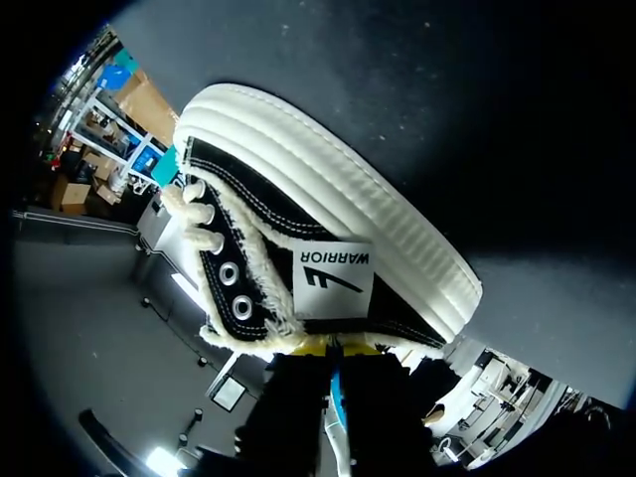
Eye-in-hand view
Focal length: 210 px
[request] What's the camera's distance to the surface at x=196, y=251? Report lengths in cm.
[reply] 9.7
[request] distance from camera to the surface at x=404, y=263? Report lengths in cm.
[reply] 9.1
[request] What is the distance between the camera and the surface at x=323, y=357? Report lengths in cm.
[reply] 7.9
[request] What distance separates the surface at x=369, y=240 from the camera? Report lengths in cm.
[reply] 9.0
